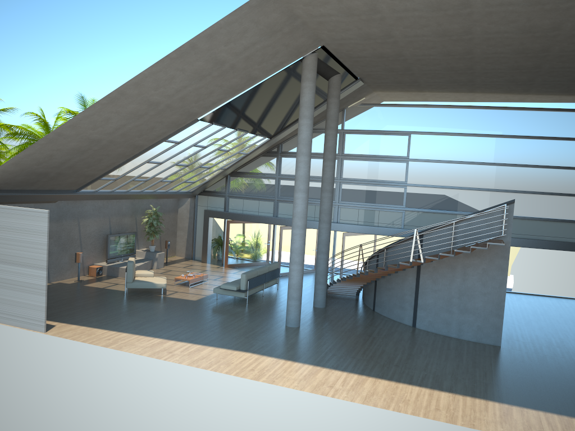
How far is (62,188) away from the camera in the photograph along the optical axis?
14.5 m

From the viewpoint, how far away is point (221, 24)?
370 inches

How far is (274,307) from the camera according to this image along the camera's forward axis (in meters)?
14.7

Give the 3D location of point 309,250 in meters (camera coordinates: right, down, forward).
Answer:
(0.91, 1.42, 20.43)

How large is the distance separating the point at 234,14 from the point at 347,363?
729cm

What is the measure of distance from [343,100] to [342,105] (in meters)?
0.60

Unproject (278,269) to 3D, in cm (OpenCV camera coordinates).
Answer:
(-30, 183, 1698)

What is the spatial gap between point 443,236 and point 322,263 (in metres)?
3.69

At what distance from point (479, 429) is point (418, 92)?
12.4 metres

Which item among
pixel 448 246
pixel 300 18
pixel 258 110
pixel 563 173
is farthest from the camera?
pixel 563 173

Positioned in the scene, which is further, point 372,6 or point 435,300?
point 435,300

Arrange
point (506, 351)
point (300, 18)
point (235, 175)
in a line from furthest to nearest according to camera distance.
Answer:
point (235, 175) > point (506, 351) > point (300, 18)

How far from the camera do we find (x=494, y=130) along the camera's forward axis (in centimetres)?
1717

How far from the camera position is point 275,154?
64.5ft

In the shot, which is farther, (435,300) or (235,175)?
(235,175)

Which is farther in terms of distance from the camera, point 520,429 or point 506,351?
point 506,351

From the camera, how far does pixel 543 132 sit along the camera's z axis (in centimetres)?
1687

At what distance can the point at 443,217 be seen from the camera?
57.9 ft

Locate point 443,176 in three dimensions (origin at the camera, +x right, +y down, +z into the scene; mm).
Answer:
(5518, -1377, 17571)

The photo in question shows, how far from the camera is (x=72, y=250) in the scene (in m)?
16.7

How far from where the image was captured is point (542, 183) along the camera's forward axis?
16.9 metres

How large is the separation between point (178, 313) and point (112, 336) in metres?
2.35

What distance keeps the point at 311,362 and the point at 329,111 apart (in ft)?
24.5
